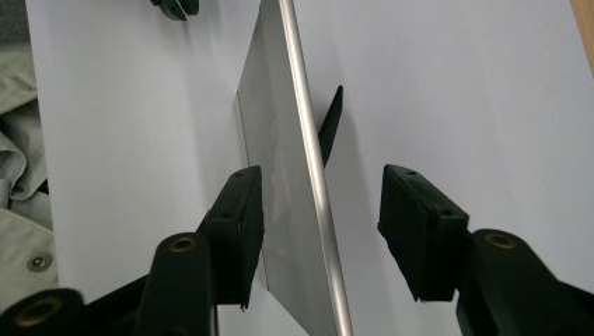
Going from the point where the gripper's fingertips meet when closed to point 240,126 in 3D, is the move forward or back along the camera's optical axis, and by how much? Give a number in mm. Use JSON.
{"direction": "forward", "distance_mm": 154}

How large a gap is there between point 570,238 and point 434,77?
0.192 metres

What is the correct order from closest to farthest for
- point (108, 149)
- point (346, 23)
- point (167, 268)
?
point (167, 268) → point (108, 149) → point (346, 23)

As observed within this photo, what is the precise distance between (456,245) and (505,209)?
25.5 cm

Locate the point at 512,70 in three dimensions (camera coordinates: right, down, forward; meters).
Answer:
(0.206, -0.093, 0.289)

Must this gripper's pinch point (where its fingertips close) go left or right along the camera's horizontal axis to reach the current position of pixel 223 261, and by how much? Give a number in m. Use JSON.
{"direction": "left", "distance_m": 0.026}

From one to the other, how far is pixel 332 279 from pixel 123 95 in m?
0.250

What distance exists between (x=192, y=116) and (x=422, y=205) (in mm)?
232

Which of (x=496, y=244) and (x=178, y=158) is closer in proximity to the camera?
(x=496, y=244)

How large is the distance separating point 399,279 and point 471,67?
20.7cm

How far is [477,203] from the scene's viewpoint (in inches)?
10.77

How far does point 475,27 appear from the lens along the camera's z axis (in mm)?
292

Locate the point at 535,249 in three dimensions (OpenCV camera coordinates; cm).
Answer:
(21.7, 7.4, 27.3)

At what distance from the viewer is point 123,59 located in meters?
0.266

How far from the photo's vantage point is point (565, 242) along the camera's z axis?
0.275m

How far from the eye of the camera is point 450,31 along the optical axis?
11.39 inches

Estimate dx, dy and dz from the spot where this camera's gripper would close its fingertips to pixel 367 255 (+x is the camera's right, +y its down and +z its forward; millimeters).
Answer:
(52, 69, 150)

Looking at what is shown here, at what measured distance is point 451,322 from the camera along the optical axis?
26.1 centimetres

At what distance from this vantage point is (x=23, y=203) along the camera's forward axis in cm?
32.6

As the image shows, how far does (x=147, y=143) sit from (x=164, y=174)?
0.031m

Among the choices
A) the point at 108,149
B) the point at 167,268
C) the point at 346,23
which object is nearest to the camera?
the point at 167,268

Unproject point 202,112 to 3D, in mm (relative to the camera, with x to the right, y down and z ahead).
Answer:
(-82, -48, 266)

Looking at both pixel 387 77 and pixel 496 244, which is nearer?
pixel 496 244

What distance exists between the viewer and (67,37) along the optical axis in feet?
0.868

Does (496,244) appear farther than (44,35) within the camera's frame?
No

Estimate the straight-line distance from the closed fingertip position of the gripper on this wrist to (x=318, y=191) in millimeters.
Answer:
7

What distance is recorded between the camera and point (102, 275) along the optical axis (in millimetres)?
247
